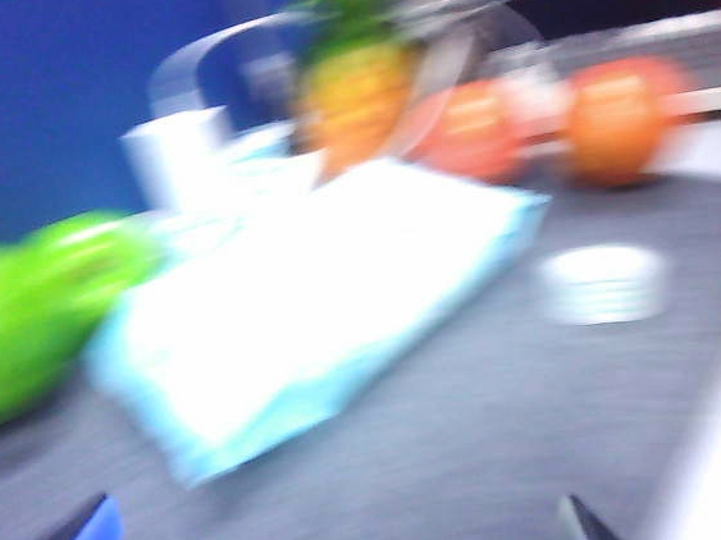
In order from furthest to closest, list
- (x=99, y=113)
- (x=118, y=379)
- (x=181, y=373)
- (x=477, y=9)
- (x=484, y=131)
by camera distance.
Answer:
1. (x=477, y=9)
2. (x=99, y=113)
3. (x=484, y=131)
4. (x=118, y=379)
5. (x=181, y=373)

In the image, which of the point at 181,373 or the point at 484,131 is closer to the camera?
the point at 181,373

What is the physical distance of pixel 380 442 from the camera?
24.7 cm

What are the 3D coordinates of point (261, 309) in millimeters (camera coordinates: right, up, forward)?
(-46, -18, 274)

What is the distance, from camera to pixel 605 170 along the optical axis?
0.35 meters

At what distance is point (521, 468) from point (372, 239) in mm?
138

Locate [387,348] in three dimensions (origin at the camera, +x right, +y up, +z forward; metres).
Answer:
(0.013, -0.038, 0.279)

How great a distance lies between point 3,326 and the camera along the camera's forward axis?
269 mm

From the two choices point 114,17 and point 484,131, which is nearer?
point 484,131

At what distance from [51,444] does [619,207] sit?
1.101ft

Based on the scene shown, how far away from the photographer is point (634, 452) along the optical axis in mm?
218

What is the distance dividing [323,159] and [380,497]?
0.32 metres

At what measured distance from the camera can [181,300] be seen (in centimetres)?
28.8

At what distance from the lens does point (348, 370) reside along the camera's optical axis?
0.868 ft

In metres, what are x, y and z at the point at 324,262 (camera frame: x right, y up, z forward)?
(-0.018, 0.004, 0.296)

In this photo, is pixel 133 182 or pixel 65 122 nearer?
pixel 65 122

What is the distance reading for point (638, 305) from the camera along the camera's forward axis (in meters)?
0.28

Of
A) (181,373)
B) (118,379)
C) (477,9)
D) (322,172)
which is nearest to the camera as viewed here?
(181,373)

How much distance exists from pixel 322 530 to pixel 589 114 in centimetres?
27.2

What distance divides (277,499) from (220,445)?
0.102ft

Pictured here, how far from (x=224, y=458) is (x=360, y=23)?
1.098ft

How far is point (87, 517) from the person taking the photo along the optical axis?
88 mm

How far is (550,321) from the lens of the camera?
0.938ft
